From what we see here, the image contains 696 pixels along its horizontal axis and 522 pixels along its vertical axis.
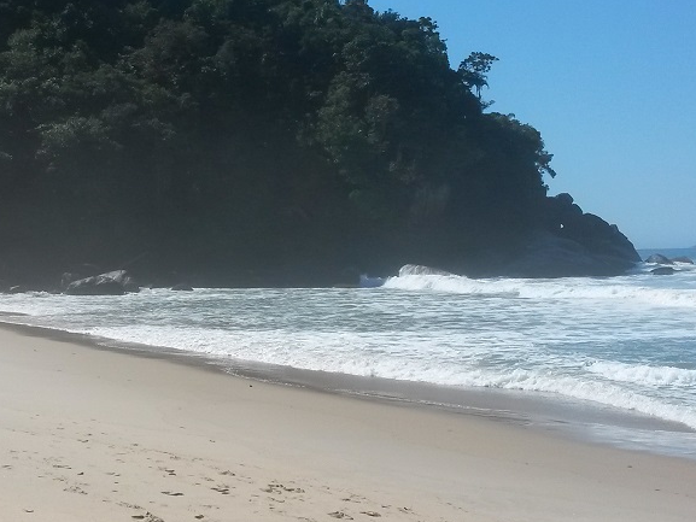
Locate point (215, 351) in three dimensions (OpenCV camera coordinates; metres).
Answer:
(-1.91, 1.31, 12.89)

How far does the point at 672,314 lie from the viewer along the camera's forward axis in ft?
62.3

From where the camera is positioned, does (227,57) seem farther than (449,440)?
Yes

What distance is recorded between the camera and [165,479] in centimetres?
508

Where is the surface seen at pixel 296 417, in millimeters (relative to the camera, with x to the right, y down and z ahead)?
(-468, 1406, 8078)

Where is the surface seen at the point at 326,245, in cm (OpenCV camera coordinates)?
(-100, -67, 3934)

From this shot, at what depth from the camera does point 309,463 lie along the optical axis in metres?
6.24

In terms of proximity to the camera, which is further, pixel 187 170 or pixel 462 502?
pixel 187 170

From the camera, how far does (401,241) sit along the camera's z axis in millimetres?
42140

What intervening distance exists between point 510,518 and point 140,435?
8.84 ft

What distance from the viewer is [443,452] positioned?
704 centimetres

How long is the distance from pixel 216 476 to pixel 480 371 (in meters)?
6.05

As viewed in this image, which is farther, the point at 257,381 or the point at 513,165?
the point at 513,165

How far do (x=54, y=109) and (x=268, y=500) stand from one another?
29.5m

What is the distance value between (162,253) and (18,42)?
9.73m

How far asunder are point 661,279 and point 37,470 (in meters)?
34.9

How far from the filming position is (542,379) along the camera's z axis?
34.2 feet

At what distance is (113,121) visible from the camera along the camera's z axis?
108 feet

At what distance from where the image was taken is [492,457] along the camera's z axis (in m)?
7.02

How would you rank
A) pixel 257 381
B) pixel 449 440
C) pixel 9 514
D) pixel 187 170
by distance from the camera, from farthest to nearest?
pixel 187 170 > pixel 257 381 > pixel 449 440 > pixel 9 514

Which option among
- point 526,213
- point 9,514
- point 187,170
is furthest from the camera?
point 526,213

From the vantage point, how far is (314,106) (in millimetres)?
42264

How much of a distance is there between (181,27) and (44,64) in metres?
7.31
